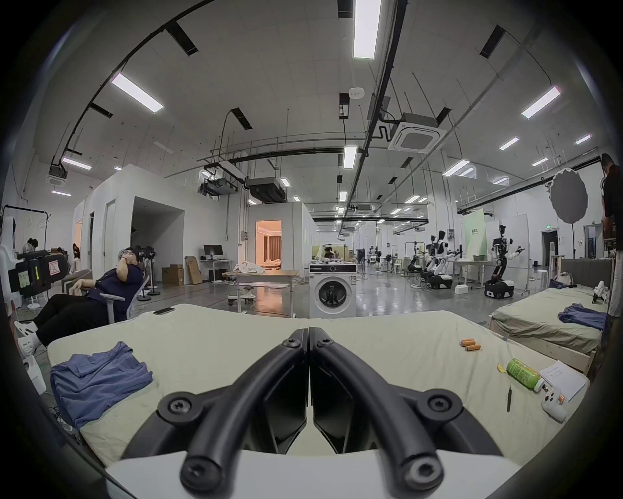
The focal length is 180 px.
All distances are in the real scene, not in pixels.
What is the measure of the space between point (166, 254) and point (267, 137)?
17.878 feet

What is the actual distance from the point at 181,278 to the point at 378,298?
551.0cm

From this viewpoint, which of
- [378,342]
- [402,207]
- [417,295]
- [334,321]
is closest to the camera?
[378,342]

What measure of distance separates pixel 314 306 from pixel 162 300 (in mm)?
3276

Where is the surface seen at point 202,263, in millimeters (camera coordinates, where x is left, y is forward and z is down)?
(3800, 5675, 476)

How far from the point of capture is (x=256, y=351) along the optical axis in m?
0.671

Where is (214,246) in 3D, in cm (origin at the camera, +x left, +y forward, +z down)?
(345.2, 597.8, -13.5)

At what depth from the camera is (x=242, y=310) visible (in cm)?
297.9

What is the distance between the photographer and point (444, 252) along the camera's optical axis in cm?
417.5

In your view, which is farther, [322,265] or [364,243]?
[364,243]

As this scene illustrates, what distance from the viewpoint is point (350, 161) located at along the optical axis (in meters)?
4.491

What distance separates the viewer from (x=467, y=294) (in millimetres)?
3159

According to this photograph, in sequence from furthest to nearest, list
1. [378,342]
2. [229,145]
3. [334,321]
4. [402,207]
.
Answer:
[402,207]
[229,145]
[334,321]
[378,342]

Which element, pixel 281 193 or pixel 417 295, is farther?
pixel 281 193

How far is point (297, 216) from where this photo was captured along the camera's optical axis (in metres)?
7.370

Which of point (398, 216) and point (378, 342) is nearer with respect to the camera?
point (378, 342)

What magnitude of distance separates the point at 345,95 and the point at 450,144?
4.883 meters

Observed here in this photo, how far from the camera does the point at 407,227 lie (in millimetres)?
7949

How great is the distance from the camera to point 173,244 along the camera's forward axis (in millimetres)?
4854

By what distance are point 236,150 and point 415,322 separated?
7.847 m

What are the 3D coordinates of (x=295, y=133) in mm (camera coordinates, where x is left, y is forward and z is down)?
(598, 5754, -4169)

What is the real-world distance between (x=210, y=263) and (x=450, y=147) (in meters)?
10.609

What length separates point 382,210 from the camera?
8681 mm
